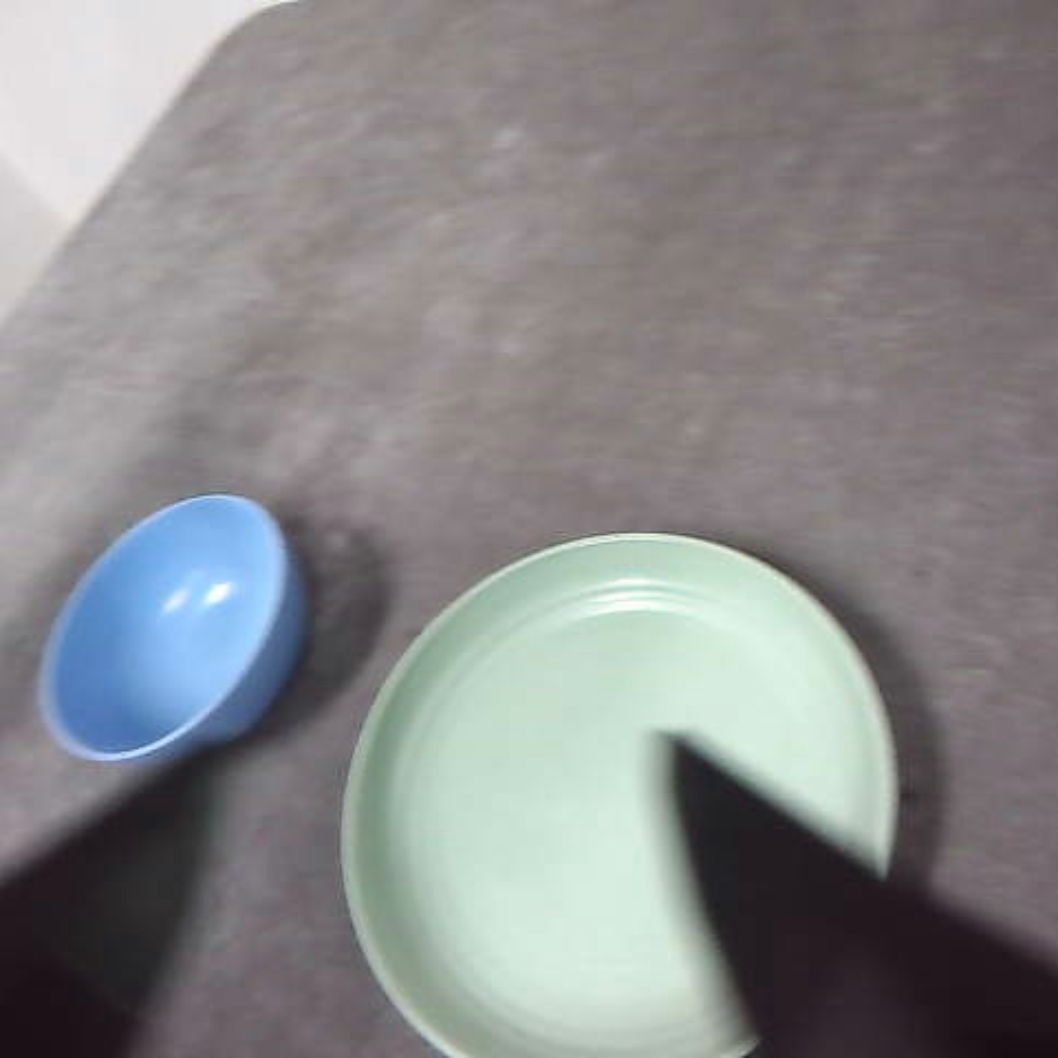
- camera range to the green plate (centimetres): 35.8
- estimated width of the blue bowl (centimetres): 13.6
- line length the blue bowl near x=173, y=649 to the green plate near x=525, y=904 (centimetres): 24.0
